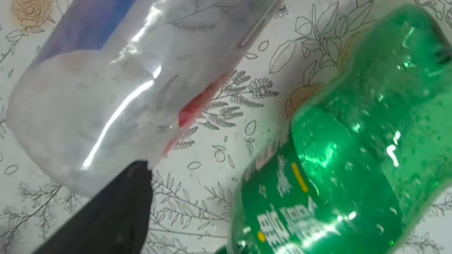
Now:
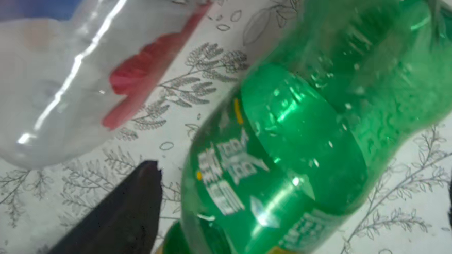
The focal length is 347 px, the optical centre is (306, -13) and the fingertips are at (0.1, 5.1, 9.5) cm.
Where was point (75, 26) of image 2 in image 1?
[137, 64]
